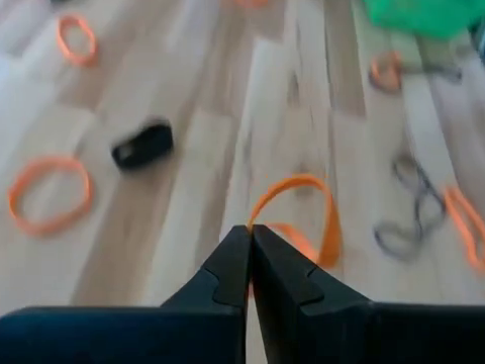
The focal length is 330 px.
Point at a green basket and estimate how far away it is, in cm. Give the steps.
Position in the image: (433, 18)
Endpoints: (371, 19), (481, 19)
Apparent size = 481 − 371 = 110 px
Real size ≈ 13.9 cm
Distance = focal length × real size / apparent size = 330 × 13.9 / 110 = 41.7 cm
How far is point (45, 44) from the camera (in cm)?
33.2
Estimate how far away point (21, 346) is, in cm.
3.6
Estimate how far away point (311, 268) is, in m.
0.074
